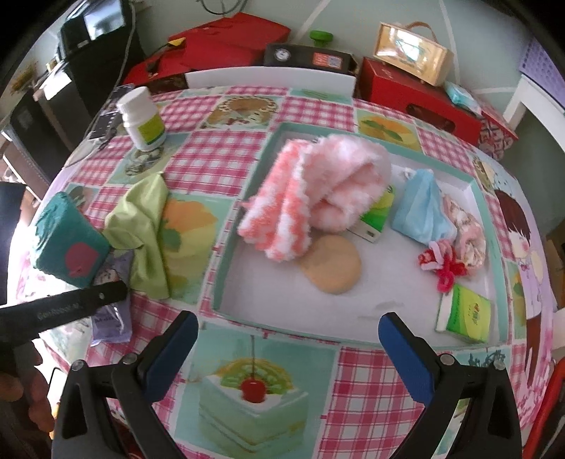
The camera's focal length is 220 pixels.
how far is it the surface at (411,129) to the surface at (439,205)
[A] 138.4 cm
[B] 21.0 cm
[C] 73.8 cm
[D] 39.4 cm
[B] 21.0 cm
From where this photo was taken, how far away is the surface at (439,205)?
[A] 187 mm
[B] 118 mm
[A] 187 mm
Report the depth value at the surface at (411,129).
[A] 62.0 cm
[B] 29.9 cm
[B] 29.9 cm
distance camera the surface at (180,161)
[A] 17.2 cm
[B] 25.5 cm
[B] 25.5 cm
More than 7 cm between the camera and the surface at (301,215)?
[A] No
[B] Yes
[B] Yes
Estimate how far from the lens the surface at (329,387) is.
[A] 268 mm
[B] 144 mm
[B] 144 mm
